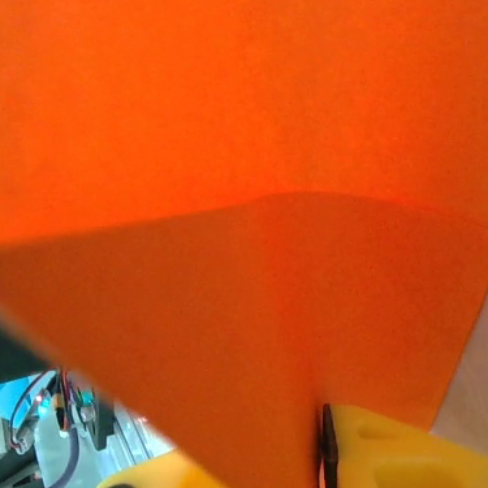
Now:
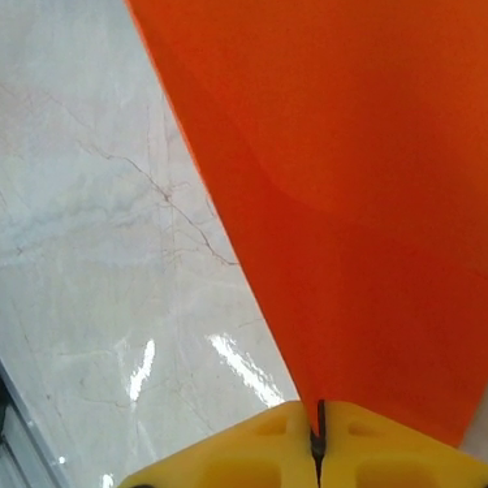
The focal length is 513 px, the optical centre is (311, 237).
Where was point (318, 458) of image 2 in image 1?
on the gripper
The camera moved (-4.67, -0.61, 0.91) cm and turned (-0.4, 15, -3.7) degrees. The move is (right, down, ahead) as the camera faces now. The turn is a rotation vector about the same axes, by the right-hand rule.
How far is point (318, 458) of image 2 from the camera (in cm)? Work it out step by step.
In image 1: it moves with the camera, so can't triangulate
Depth by eye ≈ 6.9 cm
